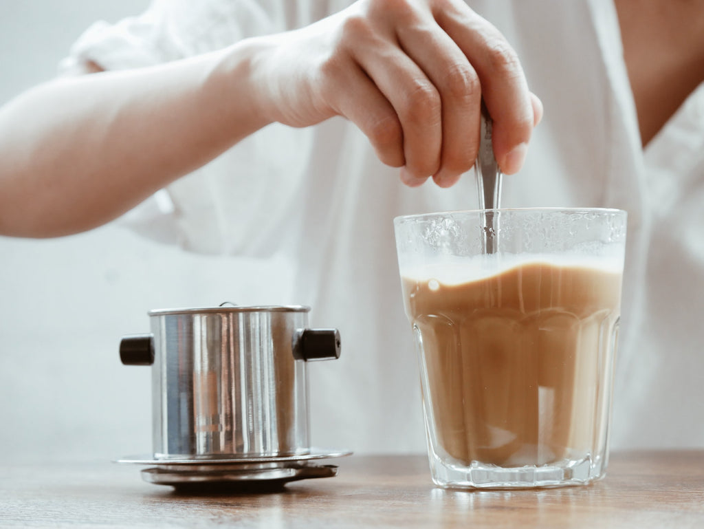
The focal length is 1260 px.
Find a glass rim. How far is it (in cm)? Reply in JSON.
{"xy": [509, 209], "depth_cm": 46.1}
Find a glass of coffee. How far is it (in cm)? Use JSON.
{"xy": [515, 342], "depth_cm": 47.9}
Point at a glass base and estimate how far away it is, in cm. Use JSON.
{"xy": [516, 474], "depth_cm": 47.6}
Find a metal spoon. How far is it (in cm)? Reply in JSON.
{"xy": [489, 183], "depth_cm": 51.3}
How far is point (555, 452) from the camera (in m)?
0.480
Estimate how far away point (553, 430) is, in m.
0.480
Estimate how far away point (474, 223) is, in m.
0.473
